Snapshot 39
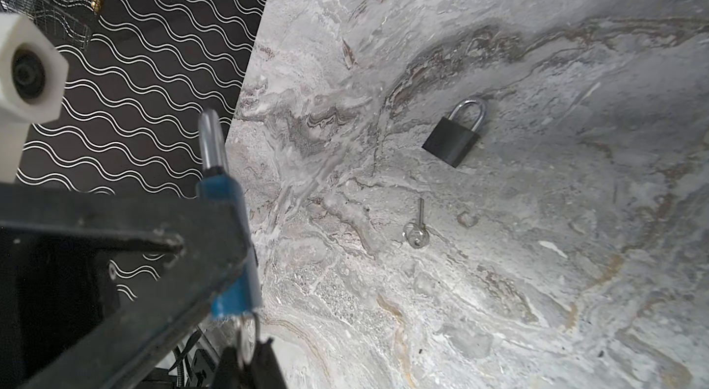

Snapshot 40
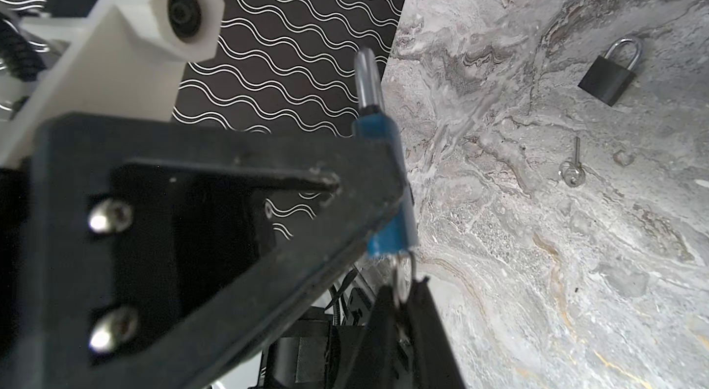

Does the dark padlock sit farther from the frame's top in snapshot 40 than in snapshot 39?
no

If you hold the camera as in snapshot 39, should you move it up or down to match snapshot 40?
down

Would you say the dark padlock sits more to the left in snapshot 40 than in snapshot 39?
no

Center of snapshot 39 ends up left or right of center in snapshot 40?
right

